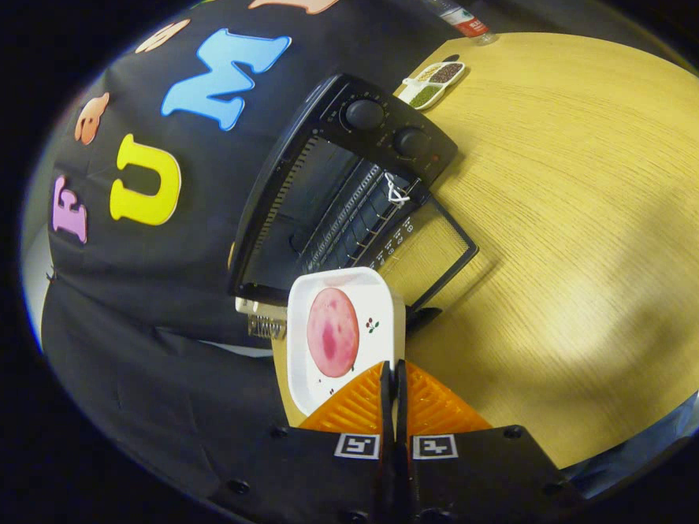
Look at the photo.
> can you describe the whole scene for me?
a gripper with orange fingers is holding a white tray with a round pink picture or item on it, in front of a black toaster oven with its door open. the oven sits on a light wood table, with a small white divided dish and a bottle further back. behind it is a black cloth backdrop with colorful letters stuck on it.
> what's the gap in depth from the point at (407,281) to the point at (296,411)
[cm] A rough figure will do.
About 23 centimeters.
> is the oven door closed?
no, the oven door is open.
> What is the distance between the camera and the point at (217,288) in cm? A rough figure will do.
About 88 centimeters.
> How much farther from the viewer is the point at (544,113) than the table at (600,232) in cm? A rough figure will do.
About 5 centimeters.
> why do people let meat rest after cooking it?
resting helps the meat hold on to its juices when you cut it.
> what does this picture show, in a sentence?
a robot-style gripper holds a white tray with something round and pink on it near an open black toaster oven on a wooden table.
